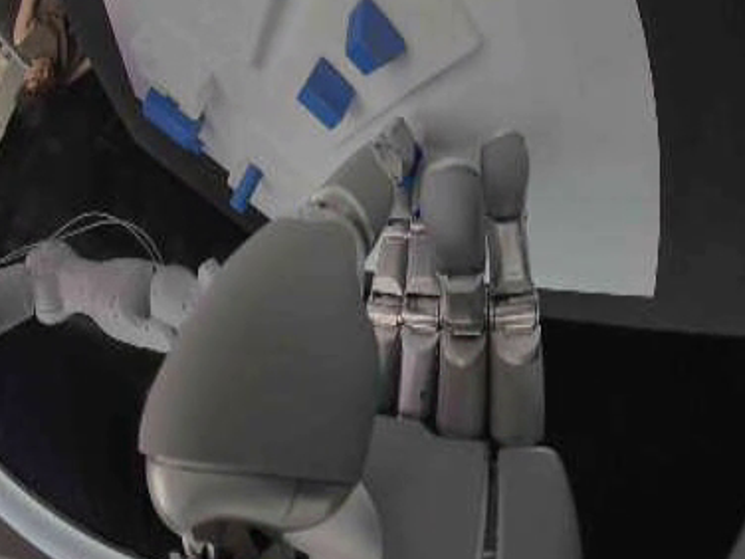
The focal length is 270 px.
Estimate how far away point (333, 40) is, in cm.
9.8
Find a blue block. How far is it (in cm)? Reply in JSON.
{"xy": [375, 42], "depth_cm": 7.8}
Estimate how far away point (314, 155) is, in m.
0.19
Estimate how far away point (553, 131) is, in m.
0.08
